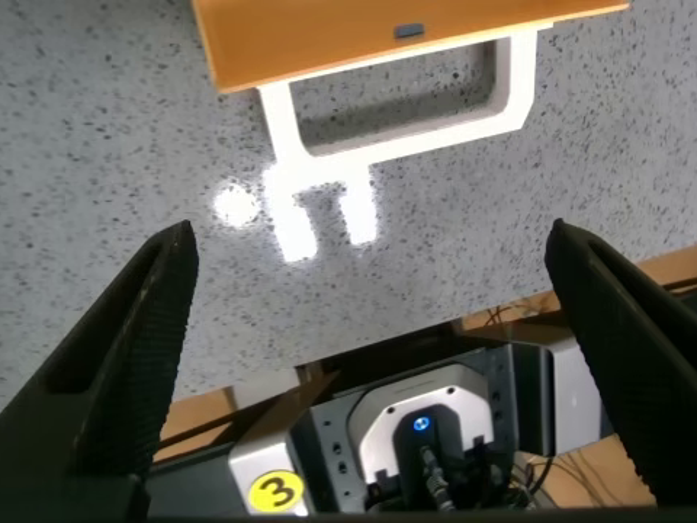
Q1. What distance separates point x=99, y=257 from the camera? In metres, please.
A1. 0.275m

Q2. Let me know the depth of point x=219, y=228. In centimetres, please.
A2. 28.6cm

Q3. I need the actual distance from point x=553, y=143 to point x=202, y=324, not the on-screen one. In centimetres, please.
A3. 26.6cm

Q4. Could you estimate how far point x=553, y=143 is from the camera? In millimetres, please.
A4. 318mm

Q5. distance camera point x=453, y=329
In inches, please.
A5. 18.8in

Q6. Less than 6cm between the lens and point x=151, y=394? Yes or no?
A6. no

